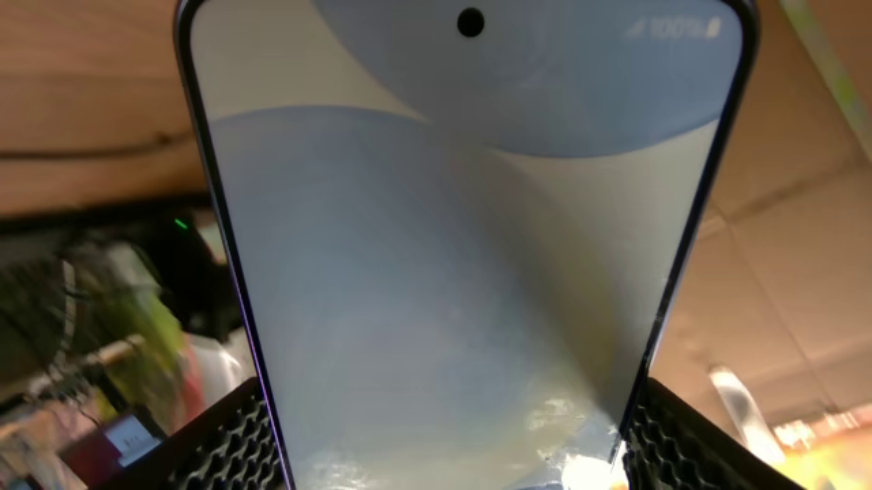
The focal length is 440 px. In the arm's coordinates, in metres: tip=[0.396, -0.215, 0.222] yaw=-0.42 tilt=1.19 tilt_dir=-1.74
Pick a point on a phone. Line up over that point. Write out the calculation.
Phone: pixel (461, 149)
Going straight down, the gripper lands at: (432, 402)
Gap right in the picture ~ 0.028 m
Gap up in the picture ~ 0.033 m
Picture right, in the arm's axes = (cos(yaw), sin(yaw)) = (cos(-0.42), sin(-0.42)) = (0.913, -0.408)
Picture up, in the arm's axes = (-sin(yaw), cos(yaw)) = (0.408, 0.913)
Move = gap right * picture right + gap up * picture up = 0.028 * (0.913, -0.408) + 0.033 * (0.408, 0.913) = (0.039, 0.019) m
Target = tip + move = (0.396, -0.215) + (0.039, 0.019) = (0.435, -0.196) m
Length of the move = sqrt(0.039**2 + 0.019**2) = 0.043 m
Lined up before moving (within 0.02 m)? 0.043 >= 0.02, so no
